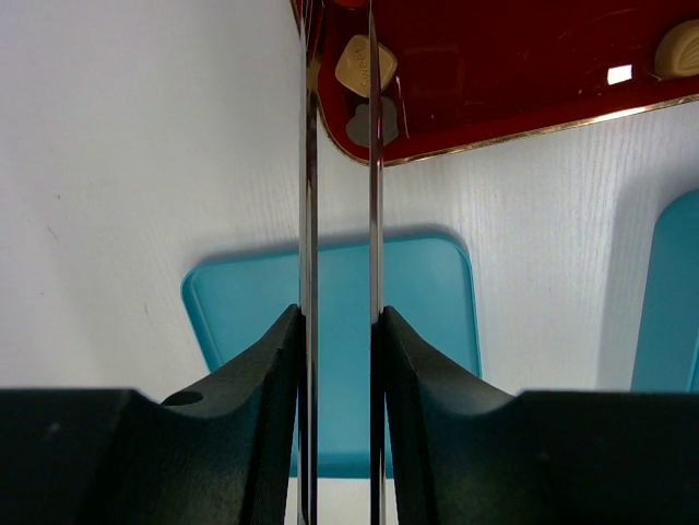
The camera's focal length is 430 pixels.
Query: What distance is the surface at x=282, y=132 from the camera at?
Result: about 238 mm
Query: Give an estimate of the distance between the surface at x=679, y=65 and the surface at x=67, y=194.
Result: about 343 mm
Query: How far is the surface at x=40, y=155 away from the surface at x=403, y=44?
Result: about 235 mm
